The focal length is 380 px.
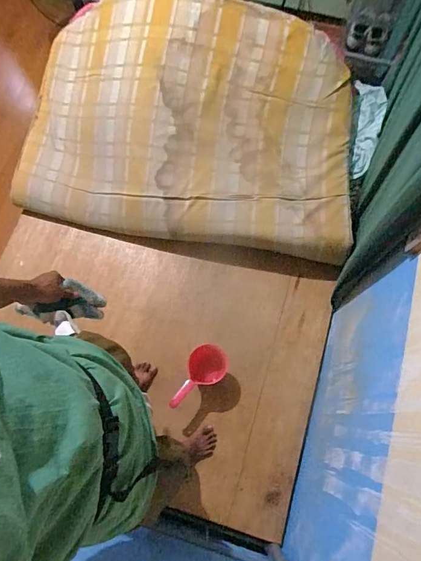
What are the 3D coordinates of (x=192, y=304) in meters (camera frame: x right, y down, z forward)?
(-0.080, 0.108, 1.649)

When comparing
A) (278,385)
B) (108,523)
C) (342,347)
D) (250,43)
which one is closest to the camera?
(108,523)

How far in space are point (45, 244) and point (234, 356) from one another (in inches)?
39.78

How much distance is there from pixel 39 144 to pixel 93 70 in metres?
0.404

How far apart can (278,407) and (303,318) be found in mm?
389

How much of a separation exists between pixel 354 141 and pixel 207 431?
1410 mm

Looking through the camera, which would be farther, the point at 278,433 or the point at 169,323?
the point at 169,323

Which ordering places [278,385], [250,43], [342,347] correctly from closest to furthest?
1. [342,347]
2. [278,385]
3. [250,43]

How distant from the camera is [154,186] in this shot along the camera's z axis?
1.598 metres

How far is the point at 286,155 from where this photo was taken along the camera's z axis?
170.5cm

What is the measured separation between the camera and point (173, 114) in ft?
5.357

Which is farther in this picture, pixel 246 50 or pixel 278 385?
pixel 246 50

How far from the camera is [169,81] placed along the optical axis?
1.670 m

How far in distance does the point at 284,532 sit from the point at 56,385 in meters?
1.221

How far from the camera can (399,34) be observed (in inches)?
65.18

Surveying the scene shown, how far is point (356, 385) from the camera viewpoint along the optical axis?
1089 millimetres

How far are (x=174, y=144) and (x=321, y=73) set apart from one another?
0.727m

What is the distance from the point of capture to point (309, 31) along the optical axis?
172.4 cm

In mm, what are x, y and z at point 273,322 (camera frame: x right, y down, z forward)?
(267, 183, 1610)

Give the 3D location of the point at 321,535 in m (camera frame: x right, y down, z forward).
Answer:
(0.302, 0.696, 0.986)

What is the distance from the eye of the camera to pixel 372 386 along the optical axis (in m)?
0.981

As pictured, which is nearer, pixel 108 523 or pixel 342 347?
pixel 108 523

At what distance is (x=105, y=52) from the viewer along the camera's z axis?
5.771 feet
